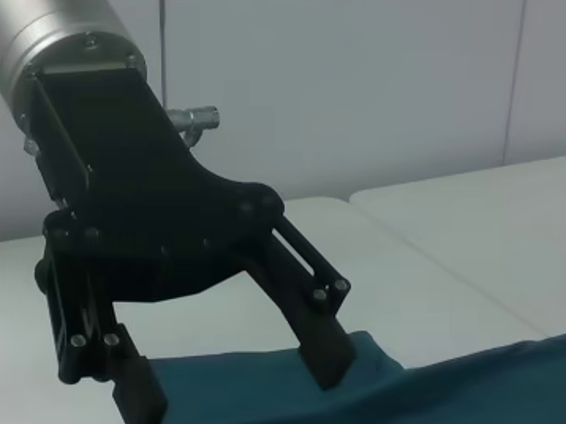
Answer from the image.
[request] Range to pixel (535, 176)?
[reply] 105.9 centimeters
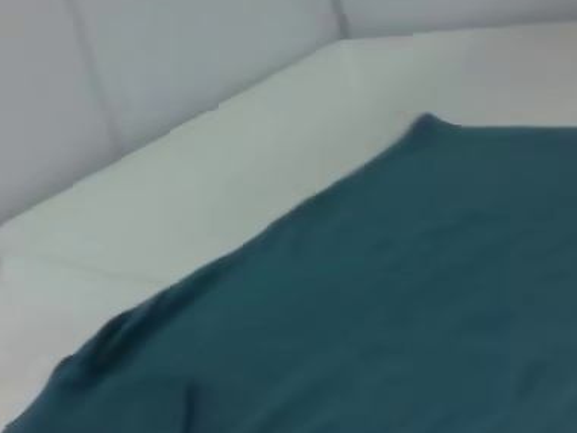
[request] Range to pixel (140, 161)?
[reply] 99.6 centimeters
